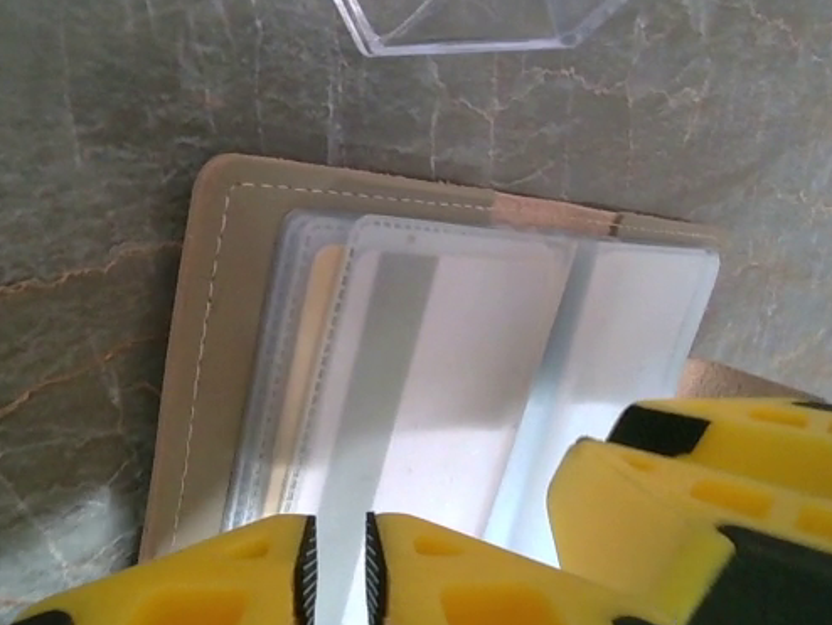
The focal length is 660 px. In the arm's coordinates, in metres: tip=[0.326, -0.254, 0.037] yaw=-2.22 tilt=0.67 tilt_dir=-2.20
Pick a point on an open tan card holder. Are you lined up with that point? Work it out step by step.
Open tan card holder: at (202, 347)
Spot straight below the gripper: (277, 483)
Error right in the image ≈ -0.007 m
Error up in the image ≈ 0.025 m
Image right, in the arm's axes = (cos(yaw), sin(yaw)) = (cos(-2.22), sin(-2.22)) = (-0.605, -0.797)
Image up, in the arm's axes = (-sin(yaw), cos(yaw)) = (0.797, -0.605)
Move = error right * image right + error up * image up = -0.007 * (-0.605, -0.797) + 0.025 * (0.797, -0.605) = (0.024, -0.010) m
New position = tip + move = (0.326, -0.254) + (0.024, -0.010) = (0.350, -0.264) m
Distance to move = sqrt(0.024^2 + (-0.010)^2) = 0.026 m
Lined up (within 0.02 m)? 0.026 >= 0.02, so no
